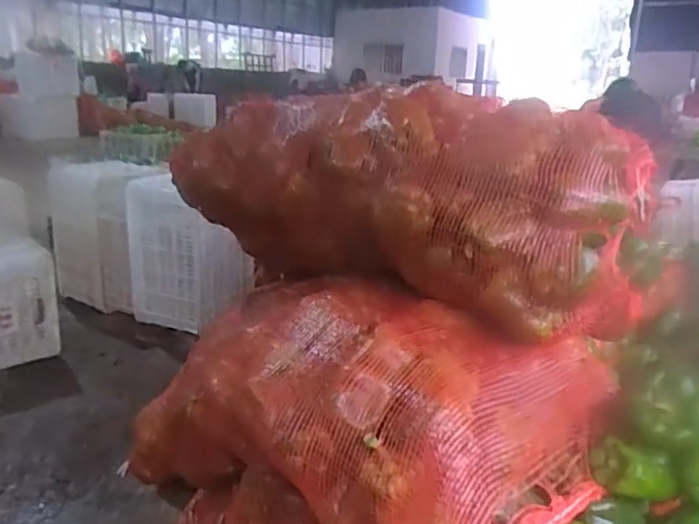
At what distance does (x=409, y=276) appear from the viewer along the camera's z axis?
2.896ft

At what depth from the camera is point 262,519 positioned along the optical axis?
0.782 metres

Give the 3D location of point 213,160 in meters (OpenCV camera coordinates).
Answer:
(-0.234, -0.175, 1.067)

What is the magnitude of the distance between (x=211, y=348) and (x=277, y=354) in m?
0.215

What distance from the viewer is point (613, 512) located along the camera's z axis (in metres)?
0.733

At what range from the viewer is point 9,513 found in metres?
1.263

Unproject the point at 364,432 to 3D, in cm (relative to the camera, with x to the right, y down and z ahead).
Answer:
(1.7, 18.6, 67.6)

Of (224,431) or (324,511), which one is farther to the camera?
(224,431)

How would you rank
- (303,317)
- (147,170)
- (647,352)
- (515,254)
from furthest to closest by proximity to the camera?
(147,170)
(647,352)
(303,317)
(515,254)

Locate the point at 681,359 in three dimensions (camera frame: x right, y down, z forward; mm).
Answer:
(669, 195, 1251)

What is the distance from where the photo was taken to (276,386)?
0.752 m

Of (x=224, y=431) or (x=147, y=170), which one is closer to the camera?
(x=224, y=431)

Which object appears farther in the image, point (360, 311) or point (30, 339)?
point (30, 339)

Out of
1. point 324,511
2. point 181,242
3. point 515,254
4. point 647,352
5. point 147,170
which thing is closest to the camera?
point 324,511

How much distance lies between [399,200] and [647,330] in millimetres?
850

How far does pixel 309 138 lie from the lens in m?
0.917

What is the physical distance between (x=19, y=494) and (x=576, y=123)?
126.9 cm

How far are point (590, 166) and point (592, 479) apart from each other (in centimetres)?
37.6

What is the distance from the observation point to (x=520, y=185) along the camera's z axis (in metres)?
0.765

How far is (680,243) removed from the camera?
2.399 metres

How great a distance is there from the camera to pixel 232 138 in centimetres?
106.9

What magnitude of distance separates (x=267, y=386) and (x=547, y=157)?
1.458 feet

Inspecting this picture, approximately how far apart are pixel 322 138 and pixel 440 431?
457 millimetres
